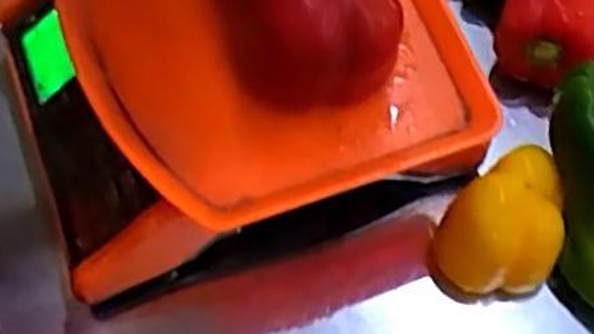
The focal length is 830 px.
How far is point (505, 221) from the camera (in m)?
0.511
